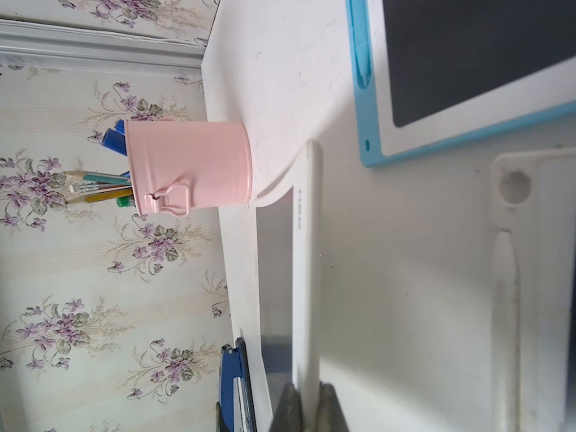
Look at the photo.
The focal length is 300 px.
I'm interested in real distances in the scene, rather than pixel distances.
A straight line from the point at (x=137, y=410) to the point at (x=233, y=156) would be 53.6 centimetres long.
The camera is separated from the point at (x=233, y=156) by 32.4 centimetres.
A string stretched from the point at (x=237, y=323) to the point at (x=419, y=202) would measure 44.5 centimetres.
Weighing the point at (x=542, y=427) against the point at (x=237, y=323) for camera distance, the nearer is the point at (x=542, y=427).
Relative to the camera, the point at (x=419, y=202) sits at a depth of 11.8 centimetres.
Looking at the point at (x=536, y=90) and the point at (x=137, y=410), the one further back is the point at (x=137, y=410).
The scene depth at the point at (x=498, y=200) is 8.8 centimetres.
